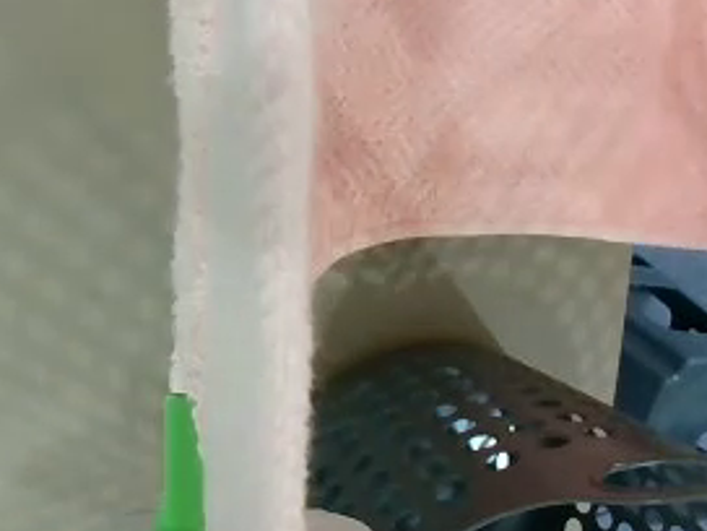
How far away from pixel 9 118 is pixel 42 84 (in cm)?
2.4

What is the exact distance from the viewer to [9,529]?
494 mm

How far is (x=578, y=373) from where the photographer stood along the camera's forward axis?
0.59m

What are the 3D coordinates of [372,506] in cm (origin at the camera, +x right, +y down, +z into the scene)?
(1.0, 10.0, 38.4)

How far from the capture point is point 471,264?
21.23 inches

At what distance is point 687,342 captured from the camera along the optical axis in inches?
52.15

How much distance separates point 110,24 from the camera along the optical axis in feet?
1.43

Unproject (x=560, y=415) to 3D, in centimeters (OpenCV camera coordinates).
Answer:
(9.3, 6.6, 41.2)

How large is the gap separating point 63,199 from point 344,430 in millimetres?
183

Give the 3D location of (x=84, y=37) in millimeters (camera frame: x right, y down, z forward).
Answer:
(-129, -110, 432)

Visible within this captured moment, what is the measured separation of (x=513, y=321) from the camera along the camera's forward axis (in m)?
0.56

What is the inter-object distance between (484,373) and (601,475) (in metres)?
0.15

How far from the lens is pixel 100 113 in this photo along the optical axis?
445mm

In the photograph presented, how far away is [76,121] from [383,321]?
0.20m

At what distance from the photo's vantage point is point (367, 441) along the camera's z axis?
445 mm

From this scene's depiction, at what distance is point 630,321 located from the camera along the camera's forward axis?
1364 millimetres
